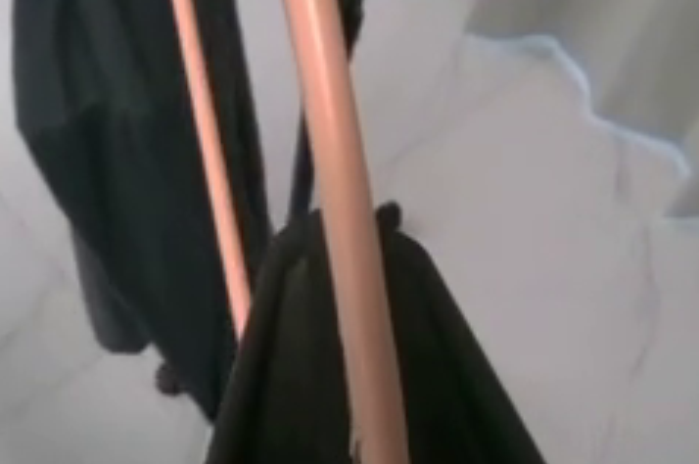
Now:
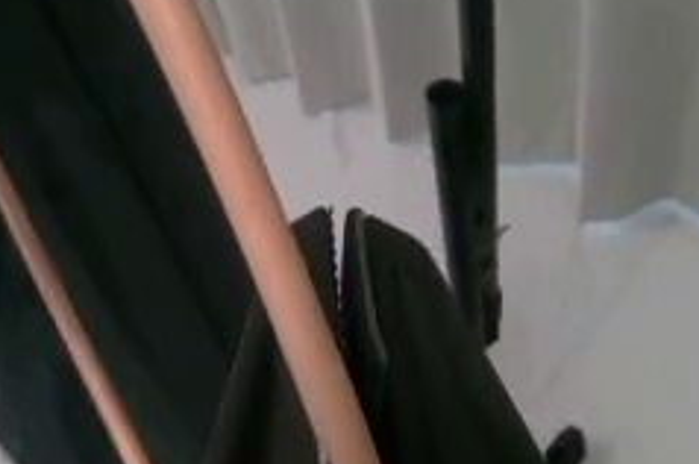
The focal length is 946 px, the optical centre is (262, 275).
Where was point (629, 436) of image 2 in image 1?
[441, 222]
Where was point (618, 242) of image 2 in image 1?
[492, 61]
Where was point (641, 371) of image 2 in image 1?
[470, 178]
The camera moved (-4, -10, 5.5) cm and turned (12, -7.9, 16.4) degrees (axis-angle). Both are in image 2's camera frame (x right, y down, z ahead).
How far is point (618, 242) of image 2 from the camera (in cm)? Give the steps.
Same point in image 1: (492, 61)
Lens distortion: small
Corrected for the turn = (492, 61) rotated by (-12, 7.9, -16.4) degrees = (581, 181)
Shift in y = 181 − 242 = -61 px
Pixels from centre = 181 − 275 = -94 px
Depth = (focal length × move down − pixels from centre × move ahead) ÷ shift = (946 × (-10) − (-94) × 5.5) ÷ (-61) = (-9460 − (-517)) ÷ (-61) = -8943 ÷ (-61) = 146.6 cm
